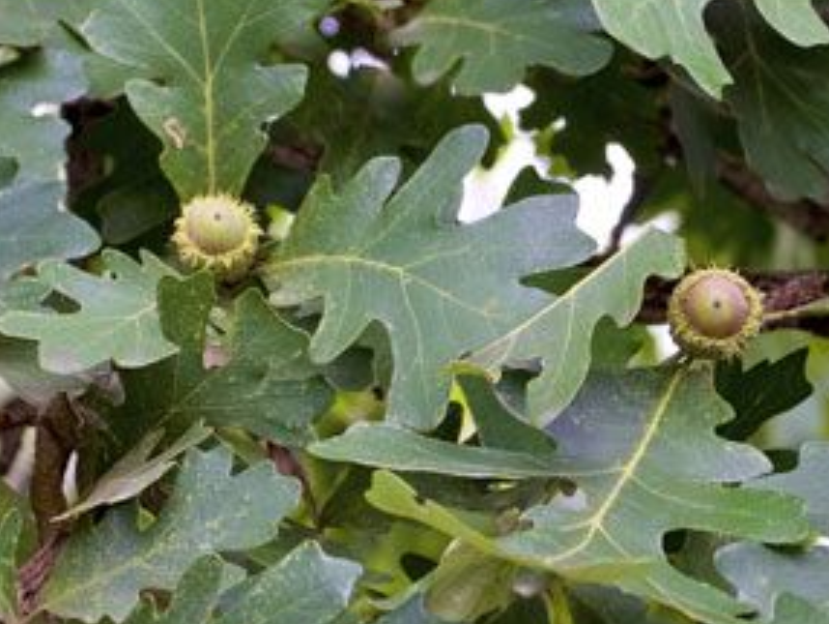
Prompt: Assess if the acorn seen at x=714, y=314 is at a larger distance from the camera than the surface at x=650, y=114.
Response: no

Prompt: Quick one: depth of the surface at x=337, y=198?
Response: 107.9 centimeters

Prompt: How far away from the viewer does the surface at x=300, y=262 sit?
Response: 108.2 centimeters

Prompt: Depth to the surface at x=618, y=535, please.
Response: 99.3 centimeters

